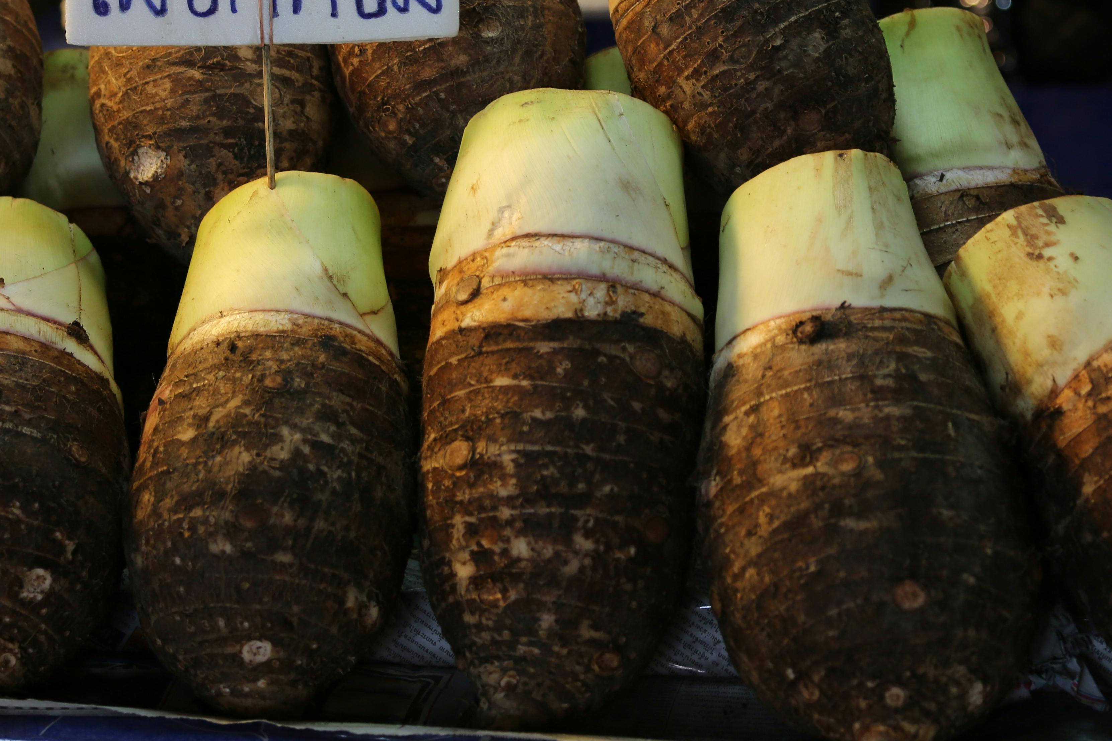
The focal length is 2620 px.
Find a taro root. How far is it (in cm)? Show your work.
Pixel: (560, 401)
Edges: (542, 724), (572, 94)
Span in pixels = √((572 − 542)² + (724 − 94)²) = 631 px
Actual span ≈ 25.2 cm
Depth = focal length × actual span / span in pixels = 2620 × 25.2 / 631 = 104.6 cm
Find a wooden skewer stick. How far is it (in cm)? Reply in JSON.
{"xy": [263, 0], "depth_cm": 111.5}
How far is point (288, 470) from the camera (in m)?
1.038
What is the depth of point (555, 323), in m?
1.052
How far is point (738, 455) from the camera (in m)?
1.027
